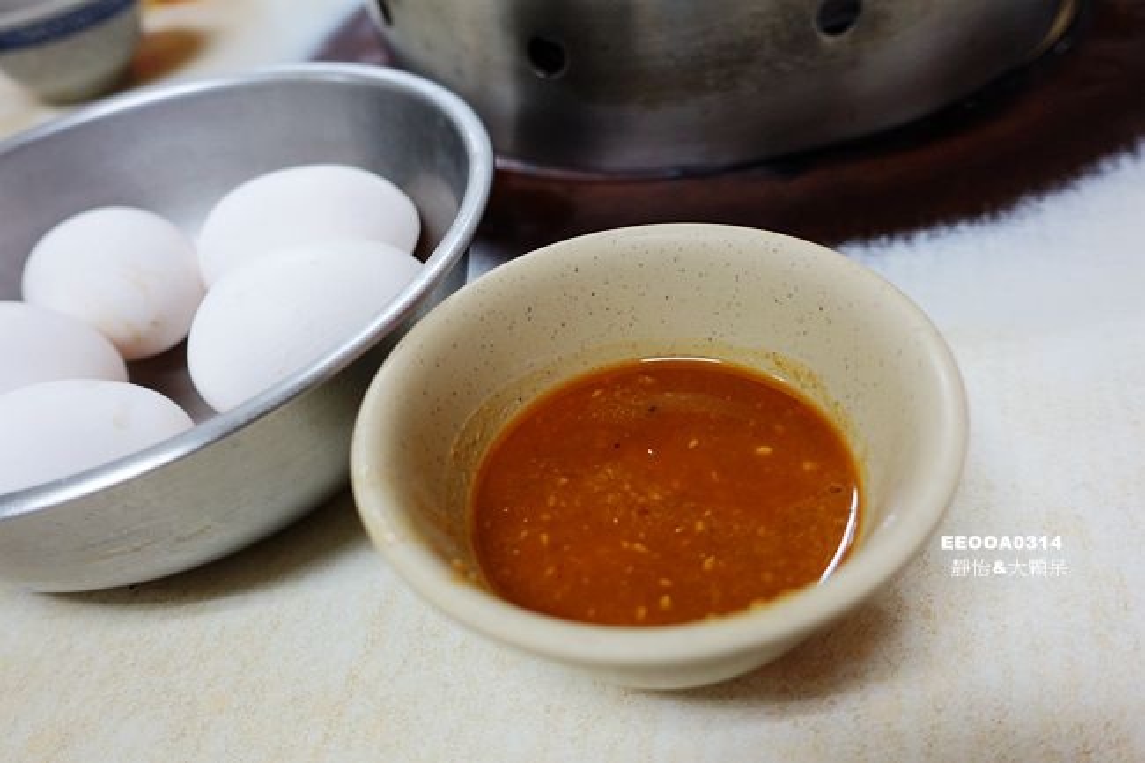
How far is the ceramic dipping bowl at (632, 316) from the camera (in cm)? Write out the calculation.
Opposite edges: (351, 445), (968, 445)
Real size ~ 12.1 cm
Apparent size = 968 - 351 = 617 px
Focal length ~ 890 px
Depth = focal length * real size / apparent size = 890 * 12.1 / 617 = 17.5 cm
